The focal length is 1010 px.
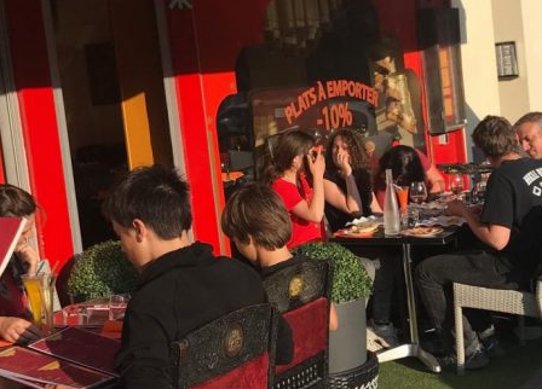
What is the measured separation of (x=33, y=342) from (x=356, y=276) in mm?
1379

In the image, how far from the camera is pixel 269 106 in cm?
713

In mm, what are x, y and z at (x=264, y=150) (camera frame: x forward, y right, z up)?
(7025, -46, 308)

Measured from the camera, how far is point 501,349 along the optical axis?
5.63 m

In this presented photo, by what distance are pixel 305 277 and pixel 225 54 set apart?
3.58 metres

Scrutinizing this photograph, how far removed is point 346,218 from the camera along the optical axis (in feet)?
21.7

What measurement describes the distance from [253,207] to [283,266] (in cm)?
38

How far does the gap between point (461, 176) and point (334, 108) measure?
125 cm

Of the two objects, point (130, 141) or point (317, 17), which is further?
point (317, 17)

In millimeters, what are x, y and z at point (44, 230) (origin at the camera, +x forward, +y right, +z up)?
(5510, -1235, -194)

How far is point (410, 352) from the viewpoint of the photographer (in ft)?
18.1

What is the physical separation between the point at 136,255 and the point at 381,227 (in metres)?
3.08

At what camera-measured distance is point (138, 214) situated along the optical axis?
2905mm

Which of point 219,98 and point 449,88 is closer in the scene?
point 219,98

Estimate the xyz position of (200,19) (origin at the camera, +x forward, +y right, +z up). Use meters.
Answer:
(6.51, -0.46, 1.13)

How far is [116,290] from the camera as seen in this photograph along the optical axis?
16.0 feet

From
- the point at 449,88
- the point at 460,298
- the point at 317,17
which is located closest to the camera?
the point at 460,298

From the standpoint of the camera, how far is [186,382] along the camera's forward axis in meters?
2.56

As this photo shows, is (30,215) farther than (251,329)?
Yes

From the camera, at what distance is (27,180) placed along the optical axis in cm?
540

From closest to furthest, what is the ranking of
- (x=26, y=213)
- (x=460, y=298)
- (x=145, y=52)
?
(x=26, y=213)
(x=460, y=298)
(x=145, y=52)

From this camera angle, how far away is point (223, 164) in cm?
671

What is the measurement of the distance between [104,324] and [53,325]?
0.61 feet
